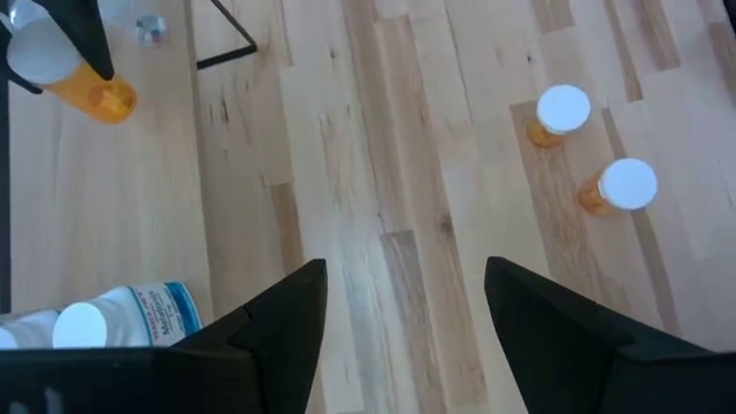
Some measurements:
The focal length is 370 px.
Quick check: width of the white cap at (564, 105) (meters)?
Something like 0.046 meters.
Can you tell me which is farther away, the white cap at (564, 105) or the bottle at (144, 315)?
The white cap is the farther one.
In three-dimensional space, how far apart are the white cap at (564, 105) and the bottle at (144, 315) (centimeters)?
Estimated: 37.9 centimeters.
